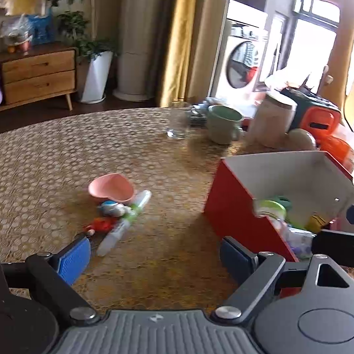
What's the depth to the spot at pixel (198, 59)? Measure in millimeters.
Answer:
Depth: 1704mm.
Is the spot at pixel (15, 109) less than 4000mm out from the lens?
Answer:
yes
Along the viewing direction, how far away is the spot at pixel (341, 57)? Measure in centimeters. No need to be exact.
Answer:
85cm from the camera.
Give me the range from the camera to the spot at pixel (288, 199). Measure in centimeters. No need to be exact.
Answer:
The camera is 47cm from the spot at pixel (288, 199).
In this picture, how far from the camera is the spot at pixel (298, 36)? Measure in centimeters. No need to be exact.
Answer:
Approximately 234cm.
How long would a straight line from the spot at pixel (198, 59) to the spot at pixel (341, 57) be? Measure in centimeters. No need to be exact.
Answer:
Around 109cm, point to point.
